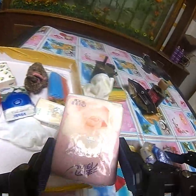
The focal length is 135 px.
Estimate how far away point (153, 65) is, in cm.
67.0
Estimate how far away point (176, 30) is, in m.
1.290
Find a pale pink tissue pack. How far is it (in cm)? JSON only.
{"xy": [87, 139], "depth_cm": 10.4}
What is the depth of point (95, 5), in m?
1.127
